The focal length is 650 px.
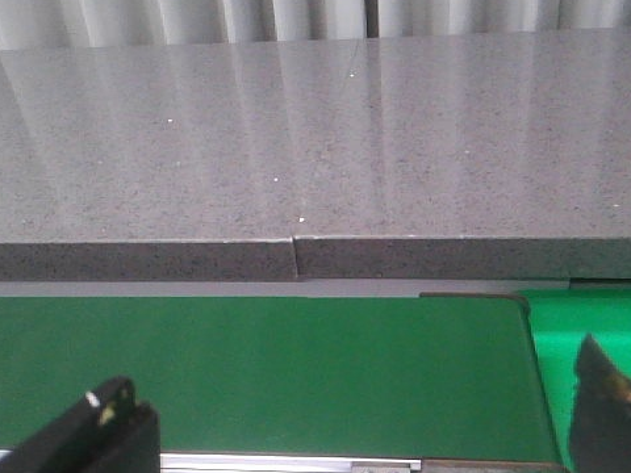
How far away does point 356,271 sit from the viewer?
53.7cm

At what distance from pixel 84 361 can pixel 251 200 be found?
209mm

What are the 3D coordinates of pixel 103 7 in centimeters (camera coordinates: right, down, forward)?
(-36.1, -39.2, 113.5)

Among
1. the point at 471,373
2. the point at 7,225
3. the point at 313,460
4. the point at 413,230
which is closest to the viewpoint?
the point at 313,460

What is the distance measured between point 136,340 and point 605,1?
942mm

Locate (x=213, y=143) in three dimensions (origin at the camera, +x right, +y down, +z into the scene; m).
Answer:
(-0.112, -0.102, 0.722)

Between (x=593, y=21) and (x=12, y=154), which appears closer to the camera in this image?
(x=12, y=154)

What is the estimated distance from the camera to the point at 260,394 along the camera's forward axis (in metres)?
0.416

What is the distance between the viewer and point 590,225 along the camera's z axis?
50.5 centimetres

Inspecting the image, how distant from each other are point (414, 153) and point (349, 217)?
0.145 metres

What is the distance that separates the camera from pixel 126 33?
46.04 inches

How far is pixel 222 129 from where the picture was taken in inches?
29.91

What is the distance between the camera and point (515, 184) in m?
0.576

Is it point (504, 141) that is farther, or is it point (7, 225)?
point (504, 141)

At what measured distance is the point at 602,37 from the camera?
0.975 m

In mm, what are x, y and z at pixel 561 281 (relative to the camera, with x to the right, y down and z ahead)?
(203, 37, 527)

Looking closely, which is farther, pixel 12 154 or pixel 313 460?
pixel 12 154

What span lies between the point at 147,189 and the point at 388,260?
252mm

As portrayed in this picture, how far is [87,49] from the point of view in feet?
3.735

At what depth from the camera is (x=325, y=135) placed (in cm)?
71.8

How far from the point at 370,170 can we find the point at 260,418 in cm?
30.3

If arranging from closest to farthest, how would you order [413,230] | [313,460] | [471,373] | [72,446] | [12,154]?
[72,446] → [313,460] → [471,373] → [413,230] → [12,154]

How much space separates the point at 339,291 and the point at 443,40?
2.075ft
